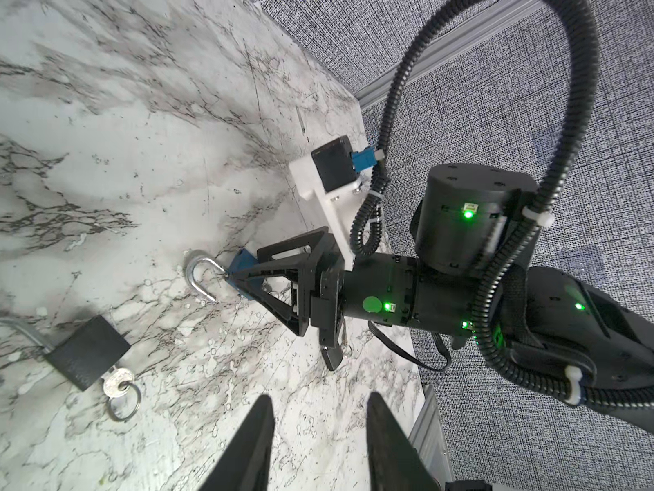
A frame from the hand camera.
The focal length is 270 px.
The black padlock at x=86, y=353 lies at roughly 16cm from the camera.
Looking through the camera, the surface at x=370, y=44 is about 61cm away.
By my estimate, the surface at x=146, y=304 is 20cm from the camera.
Checking the surface at x=209, y=235 against the surface at x=387, y=443, the one with less depth is the surface at x=387, y=443.
The surface at x=327, y=207 is at a depth of 21cm.
Going straight from the black padlock at x=86, y=353 to the surface at x=387, y=443 covers 18cm.
In this image, the depth of the surface at x=457, y=388 is roughly 67cm.
